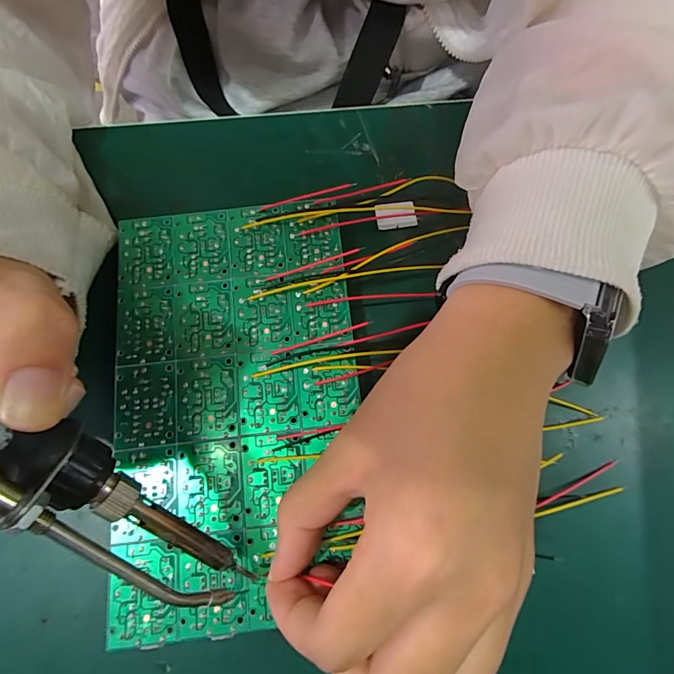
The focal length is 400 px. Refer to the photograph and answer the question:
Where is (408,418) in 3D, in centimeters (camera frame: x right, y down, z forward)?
(2.1, 2.4, 11.6)

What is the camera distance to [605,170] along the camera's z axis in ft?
0.459

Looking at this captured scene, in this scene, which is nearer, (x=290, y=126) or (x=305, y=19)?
(x=290, y=126)

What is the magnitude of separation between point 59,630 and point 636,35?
0.977 metres

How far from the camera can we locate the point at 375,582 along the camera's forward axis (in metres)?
0.098

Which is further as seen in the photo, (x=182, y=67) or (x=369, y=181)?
(x=182, y=67)

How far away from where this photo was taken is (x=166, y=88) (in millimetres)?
289

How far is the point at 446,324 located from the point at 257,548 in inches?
4.38

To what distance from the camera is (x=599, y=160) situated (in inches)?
5.53

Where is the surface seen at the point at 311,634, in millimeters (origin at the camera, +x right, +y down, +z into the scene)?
(-7, 82, 110)

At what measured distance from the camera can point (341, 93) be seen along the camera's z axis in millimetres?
262

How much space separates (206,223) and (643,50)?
0.188 m

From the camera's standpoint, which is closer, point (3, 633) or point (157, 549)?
point (157, 549)

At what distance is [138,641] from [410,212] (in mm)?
213

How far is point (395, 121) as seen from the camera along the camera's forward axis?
8.49 inches

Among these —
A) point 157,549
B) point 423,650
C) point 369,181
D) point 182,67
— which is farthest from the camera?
point 182,67

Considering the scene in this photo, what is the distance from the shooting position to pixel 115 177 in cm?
20.9

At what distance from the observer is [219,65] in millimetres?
287

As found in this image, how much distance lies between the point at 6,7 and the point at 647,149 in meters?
0.295

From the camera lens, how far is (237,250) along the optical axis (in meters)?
0.183

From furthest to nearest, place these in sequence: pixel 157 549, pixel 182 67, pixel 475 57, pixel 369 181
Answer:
pixel 182 67 → pixel 475 57 → pixel 369 181 → pixel 157 549

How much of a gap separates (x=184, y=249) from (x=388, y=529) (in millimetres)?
148

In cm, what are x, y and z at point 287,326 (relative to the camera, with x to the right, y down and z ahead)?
(-2.2, -0.4, 17.4)
